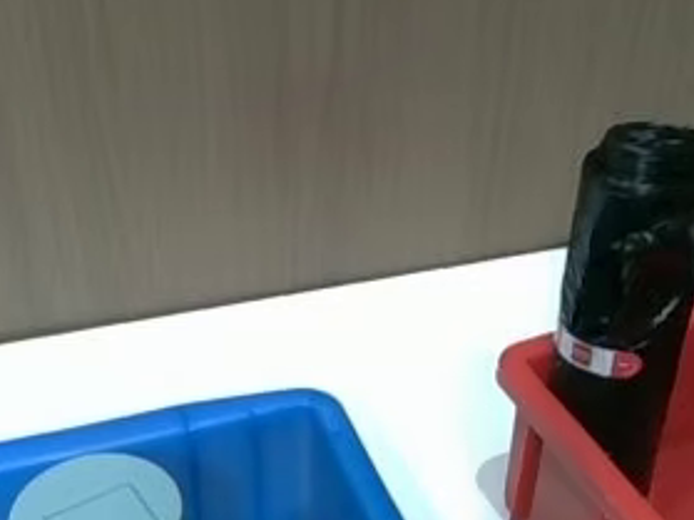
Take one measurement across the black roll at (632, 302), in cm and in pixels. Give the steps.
Physical span ~ 4.0 cm
Edge pixels: (563, 291), (690, 312)
Span in the image = sqrt((690 - 563)**2 + (312 - 291)**2) = 129 px
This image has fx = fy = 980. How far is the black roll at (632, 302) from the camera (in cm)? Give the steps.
Distance from the camera = focal length * physical span / span in the image = 980 * 4.0 / 129 = 30.4 cm
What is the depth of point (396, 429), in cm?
43.4
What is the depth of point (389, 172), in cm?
50.4
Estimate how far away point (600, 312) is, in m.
0.307
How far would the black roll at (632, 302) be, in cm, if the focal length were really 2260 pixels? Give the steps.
Distance from the camera = focal length * physical span / span in the image = 2260 * 4.0 / 129 = 70.1 cm
